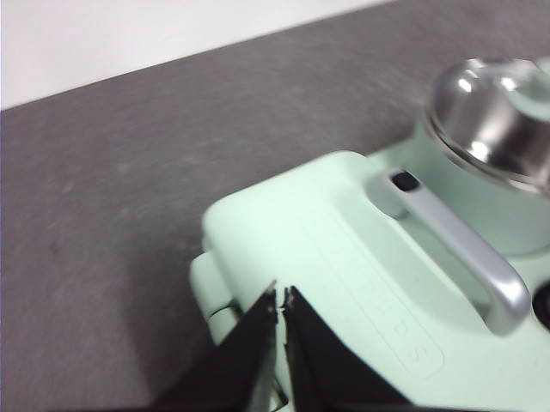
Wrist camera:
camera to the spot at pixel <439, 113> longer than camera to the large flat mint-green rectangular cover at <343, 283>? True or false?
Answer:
true
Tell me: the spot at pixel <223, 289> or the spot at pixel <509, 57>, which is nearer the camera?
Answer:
spot at pixel <223, 289>
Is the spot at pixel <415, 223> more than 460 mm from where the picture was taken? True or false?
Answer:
false
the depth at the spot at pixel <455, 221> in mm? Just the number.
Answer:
268
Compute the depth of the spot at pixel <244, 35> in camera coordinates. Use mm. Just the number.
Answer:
665
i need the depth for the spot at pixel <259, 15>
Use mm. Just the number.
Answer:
651
